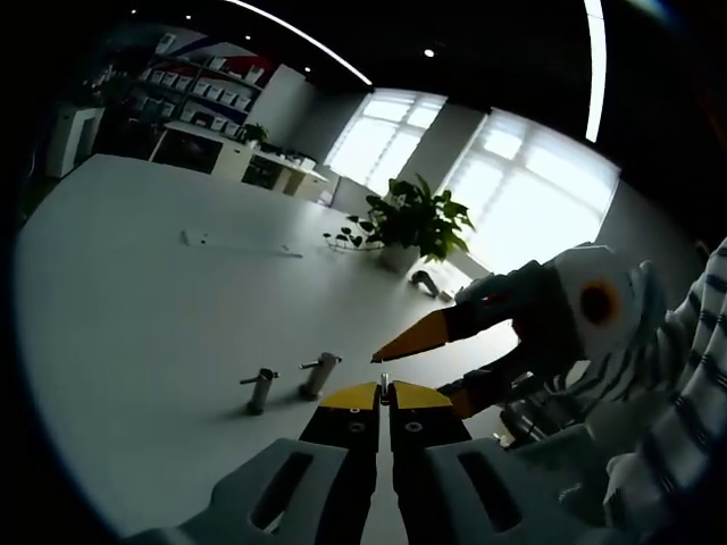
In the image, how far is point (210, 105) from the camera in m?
2.848

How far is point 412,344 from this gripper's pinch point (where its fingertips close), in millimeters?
31

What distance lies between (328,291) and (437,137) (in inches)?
112.55

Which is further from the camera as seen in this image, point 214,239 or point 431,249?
point 431,249

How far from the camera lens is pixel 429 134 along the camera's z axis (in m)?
2.642

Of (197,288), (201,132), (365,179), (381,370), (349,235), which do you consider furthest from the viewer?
(365,179)

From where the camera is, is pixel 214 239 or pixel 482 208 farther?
pixel 482 208

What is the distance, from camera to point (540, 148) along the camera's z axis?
1.921 m

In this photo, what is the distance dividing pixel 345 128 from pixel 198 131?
2576 mm

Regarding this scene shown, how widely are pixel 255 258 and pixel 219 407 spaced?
332 millimetres

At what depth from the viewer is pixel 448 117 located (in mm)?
2502

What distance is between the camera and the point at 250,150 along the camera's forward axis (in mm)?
2204

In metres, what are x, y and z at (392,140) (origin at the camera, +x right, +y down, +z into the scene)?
(0.192, -2.050, 3.167)

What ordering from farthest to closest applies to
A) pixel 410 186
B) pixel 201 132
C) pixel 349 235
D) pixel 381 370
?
pixel 201 132 > pixel 410 186 > pixel 349 235 > pixel 381 370

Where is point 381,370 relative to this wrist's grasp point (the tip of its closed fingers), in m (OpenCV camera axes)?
(-0.001, 0.091, 0.247)

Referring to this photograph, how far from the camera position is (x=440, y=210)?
0.851 meters

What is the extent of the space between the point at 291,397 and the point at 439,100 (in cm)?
380.8

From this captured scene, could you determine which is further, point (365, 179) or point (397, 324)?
point (365, 179)

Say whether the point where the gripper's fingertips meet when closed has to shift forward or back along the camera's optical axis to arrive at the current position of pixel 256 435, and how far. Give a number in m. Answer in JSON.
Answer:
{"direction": "forward", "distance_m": 0.054}

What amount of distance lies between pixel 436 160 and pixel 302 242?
8.177ft

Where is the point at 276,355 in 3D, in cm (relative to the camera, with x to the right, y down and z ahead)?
(-13.2, 10.1, 27.5)

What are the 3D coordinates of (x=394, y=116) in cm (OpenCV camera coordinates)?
(24.0, -255.2, 318.0)

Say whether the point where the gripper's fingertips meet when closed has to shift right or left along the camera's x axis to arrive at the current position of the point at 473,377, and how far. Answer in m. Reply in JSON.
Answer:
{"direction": "right", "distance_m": 0.052}

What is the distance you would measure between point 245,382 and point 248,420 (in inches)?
2.32

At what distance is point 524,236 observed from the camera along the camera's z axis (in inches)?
81.57

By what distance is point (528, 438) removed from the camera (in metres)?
0.767

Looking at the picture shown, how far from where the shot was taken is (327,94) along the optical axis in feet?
13.776
